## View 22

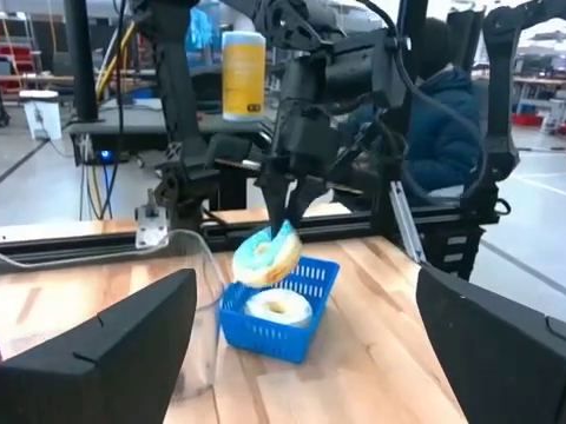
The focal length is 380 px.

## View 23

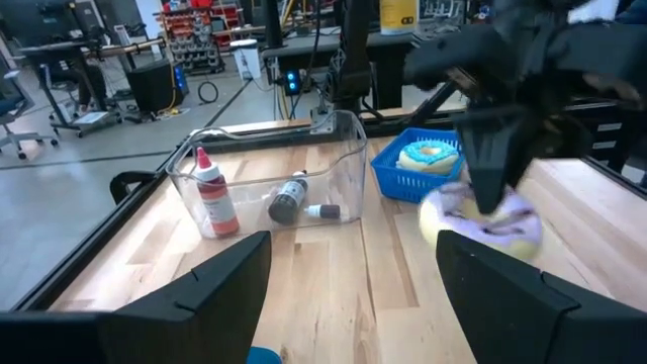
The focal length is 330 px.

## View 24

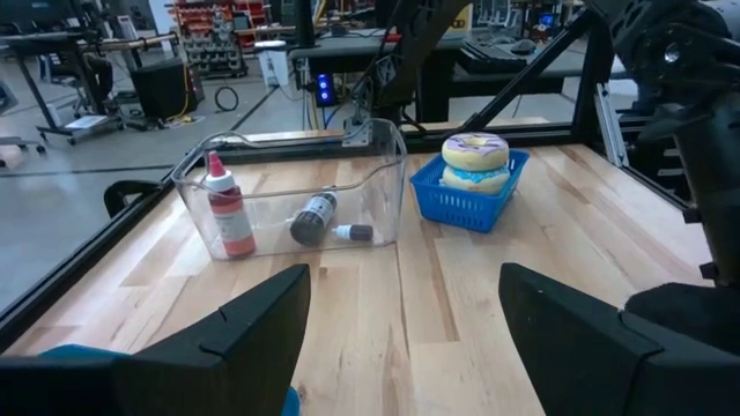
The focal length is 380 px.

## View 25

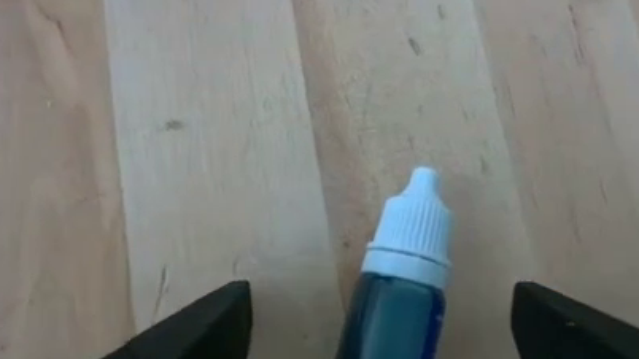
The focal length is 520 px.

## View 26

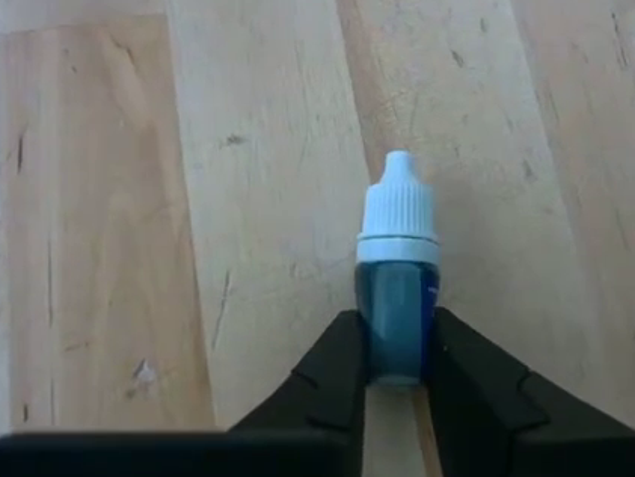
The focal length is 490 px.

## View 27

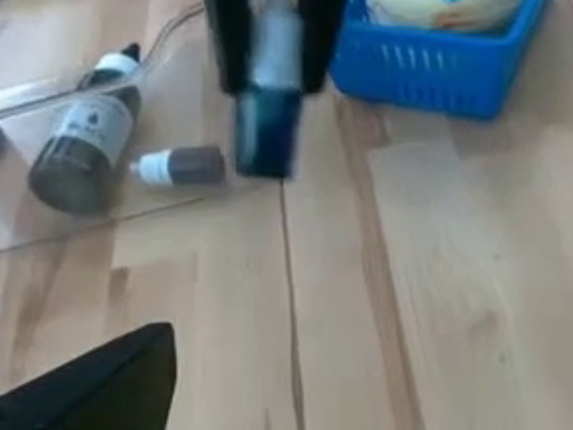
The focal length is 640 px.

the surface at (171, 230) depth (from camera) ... 32 centimeters.
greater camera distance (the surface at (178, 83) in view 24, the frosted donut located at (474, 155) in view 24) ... The surface at (178, 83) in view 24.
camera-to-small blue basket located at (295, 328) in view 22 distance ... 39 centimeters.
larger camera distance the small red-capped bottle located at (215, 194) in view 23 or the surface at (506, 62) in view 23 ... The small red-capped bottle located at (215, 194) in view 23.
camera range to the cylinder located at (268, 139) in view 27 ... 16 centimeters.
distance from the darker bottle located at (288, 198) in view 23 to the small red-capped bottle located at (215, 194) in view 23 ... 9 centimeters.
